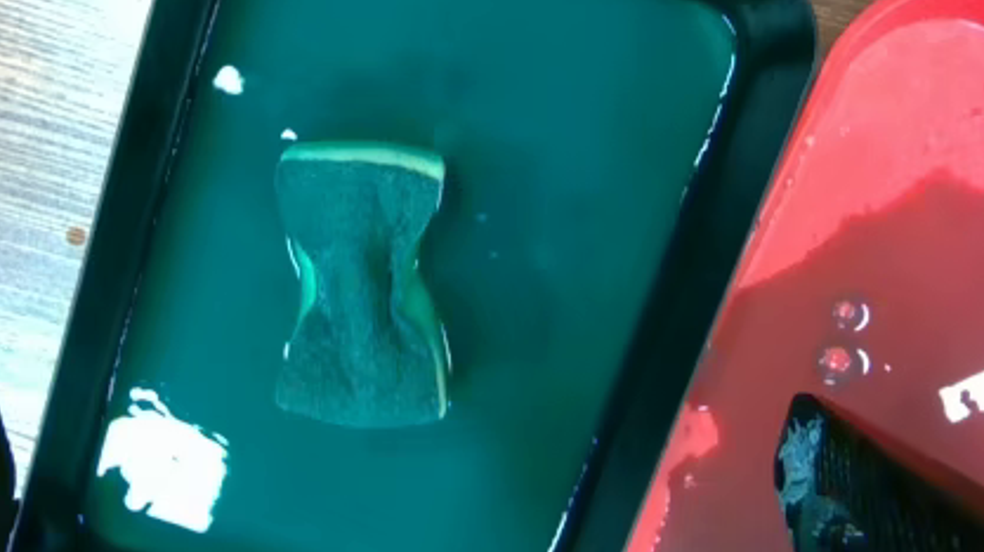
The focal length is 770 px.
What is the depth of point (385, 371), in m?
0.243
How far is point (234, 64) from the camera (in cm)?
26.2
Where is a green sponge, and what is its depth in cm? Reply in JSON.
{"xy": [362, 378], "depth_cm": 24.3}
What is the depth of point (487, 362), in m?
0.271
